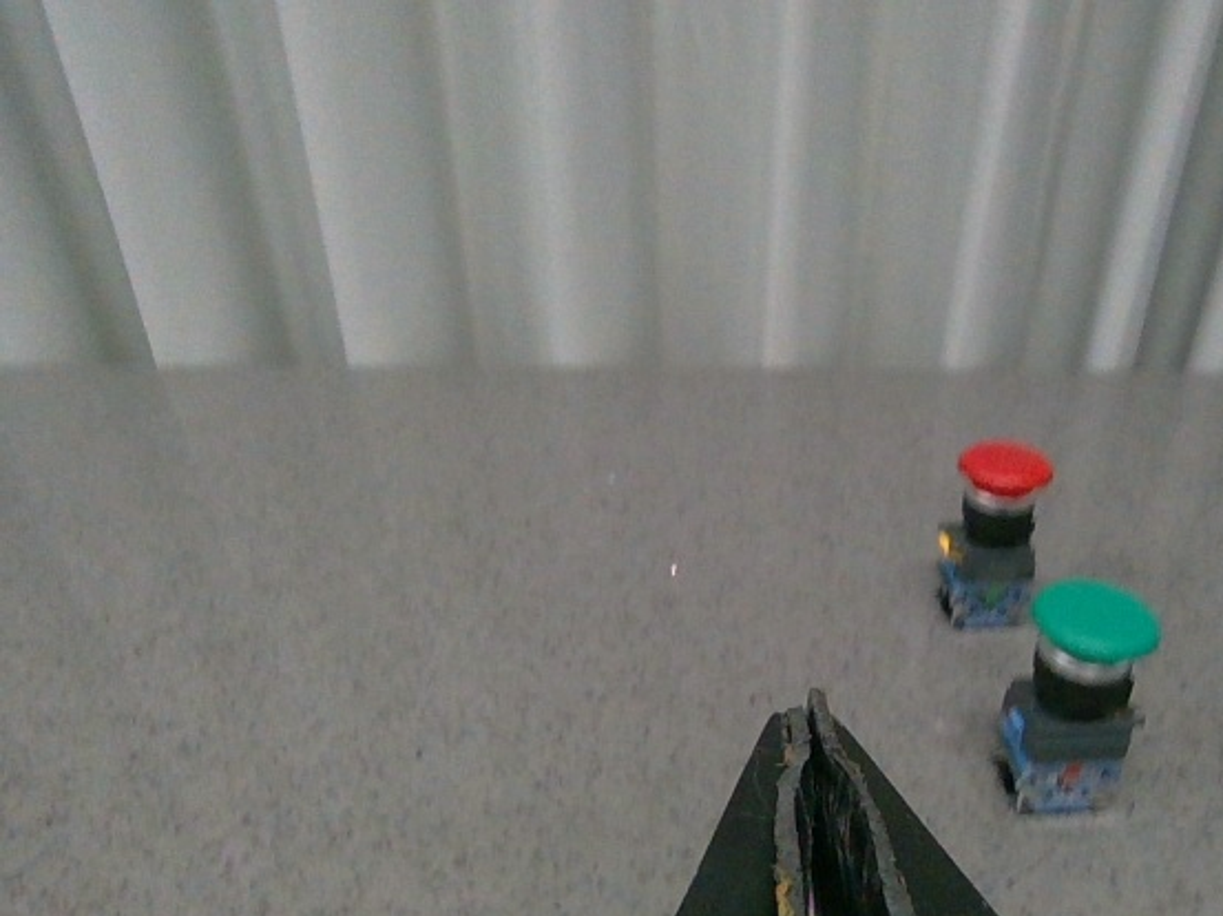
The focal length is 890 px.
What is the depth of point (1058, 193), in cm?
64.0
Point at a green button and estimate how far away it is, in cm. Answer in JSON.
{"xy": [1093, 620], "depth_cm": 26.5}
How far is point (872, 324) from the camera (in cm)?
68.4
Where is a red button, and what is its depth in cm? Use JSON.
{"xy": [1000, 465], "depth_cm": 35.7}
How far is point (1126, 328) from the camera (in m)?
0.67
